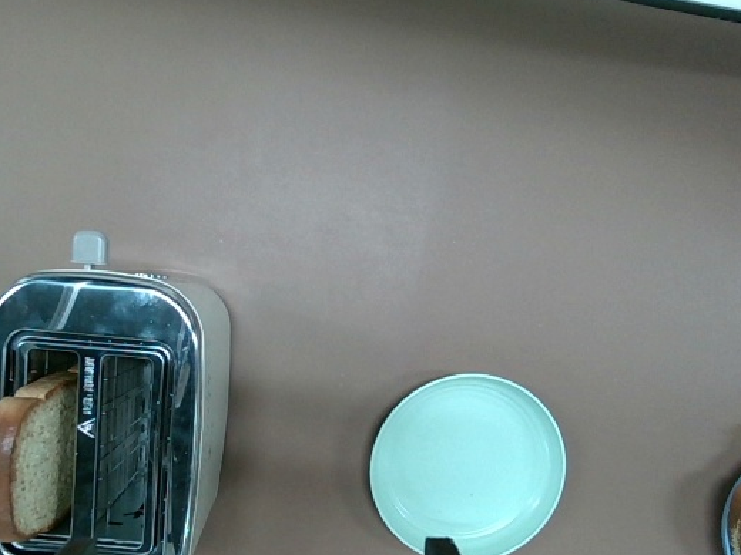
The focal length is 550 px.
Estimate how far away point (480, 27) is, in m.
0.532
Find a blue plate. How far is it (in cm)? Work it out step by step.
Position in the image: (469, 451)
Edges: (374, 445), (561, 487)
Size in the image = sqrt((561 - 374)**2 + (487 - 445)**2) = 192 px
Real size ~ 19.8 cm
Distance = focal length * real size / size in the image = 550 * 19.8 / 192 = 56.7 cm
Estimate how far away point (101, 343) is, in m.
0.376
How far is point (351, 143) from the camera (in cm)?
54.3
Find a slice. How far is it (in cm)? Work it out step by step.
Position in the image: (29, 448)
Edges: (24, 539), (32, 383)
Size in the image = sqrt((32 - 24)**2 + (539 - 383)**2) = 156 px
Real size ~ 10.3 cm
Distance = focal length * real size / size in the image = 550 * 10.3 / 156 = 36.3 cm
